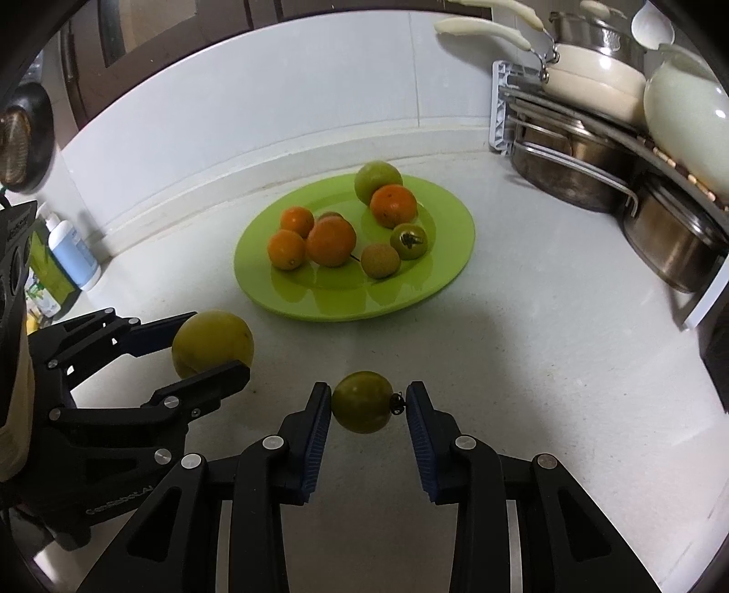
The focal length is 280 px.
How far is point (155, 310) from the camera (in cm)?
24.0
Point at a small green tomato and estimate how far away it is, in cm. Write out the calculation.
Pixel: (363, 402)
Edge pixels: (344, 378), (383, 427)
Span in pixels = √((383 − 344)² + (427 − 378)²) = 63 px
True span ≈ 2.8 cm
Distance from the camera = focal length × true span ÷ span in pixels = 280 × 2.8 ÷ 63 = 12.4 cm
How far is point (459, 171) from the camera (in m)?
0.34
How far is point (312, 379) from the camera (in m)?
0.17
